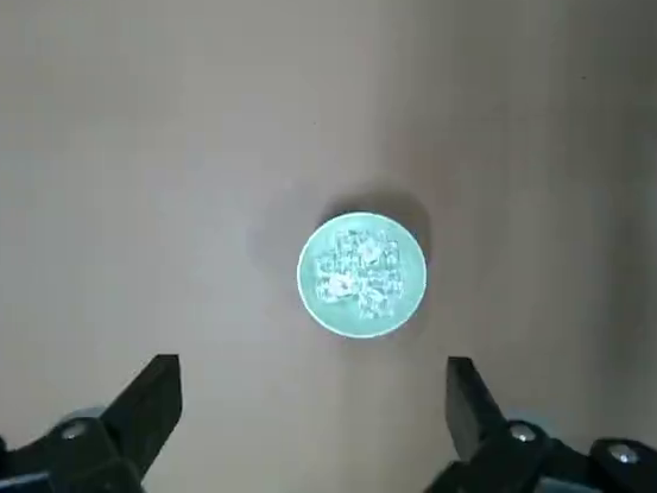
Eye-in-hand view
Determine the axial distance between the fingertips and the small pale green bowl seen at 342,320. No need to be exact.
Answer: Roughly 0.34m
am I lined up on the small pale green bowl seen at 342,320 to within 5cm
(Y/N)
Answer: N
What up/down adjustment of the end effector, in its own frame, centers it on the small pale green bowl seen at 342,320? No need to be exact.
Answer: Down: 0.11m
